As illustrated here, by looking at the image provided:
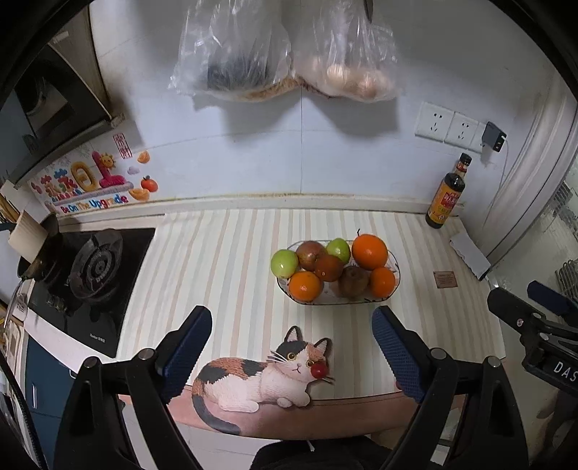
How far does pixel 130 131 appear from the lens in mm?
380

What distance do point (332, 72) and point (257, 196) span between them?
0.384 metres

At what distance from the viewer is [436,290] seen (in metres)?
0.452

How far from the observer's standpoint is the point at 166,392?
58 mm

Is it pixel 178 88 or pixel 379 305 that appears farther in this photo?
pixel 379 305

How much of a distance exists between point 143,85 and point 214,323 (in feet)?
1.757

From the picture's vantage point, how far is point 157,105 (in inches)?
13.52

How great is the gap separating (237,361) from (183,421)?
0.176 metres

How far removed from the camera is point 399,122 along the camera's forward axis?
390 millimetres

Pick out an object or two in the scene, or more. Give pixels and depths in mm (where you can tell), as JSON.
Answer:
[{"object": "oval bowl", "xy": [396, 280], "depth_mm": 443}, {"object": "sauce bottle", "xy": [446, 197], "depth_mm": 476}, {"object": "small red fruit", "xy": [319, 370], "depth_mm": 351}, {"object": "gas stove", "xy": [94, 268]}, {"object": "cat-shaped mat", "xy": [253, 380], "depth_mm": 352}]

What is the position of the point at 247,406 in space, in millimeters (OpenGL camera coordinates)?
(-85, -292, -320)

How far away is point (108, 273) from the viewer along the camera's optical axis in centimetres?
45.3

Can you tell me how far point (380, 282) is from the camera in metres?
0.408

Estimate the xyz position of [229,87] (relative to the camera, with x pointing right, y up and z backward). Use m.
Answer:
(-0.095, 0.229, -0.255)

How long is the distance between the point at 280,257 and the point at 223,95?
0.322m

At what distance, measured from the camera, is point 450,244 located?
521mm

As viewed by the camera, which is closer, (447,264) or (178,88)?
(178,88)

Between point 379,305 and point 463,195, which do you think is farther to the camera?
point 463,195
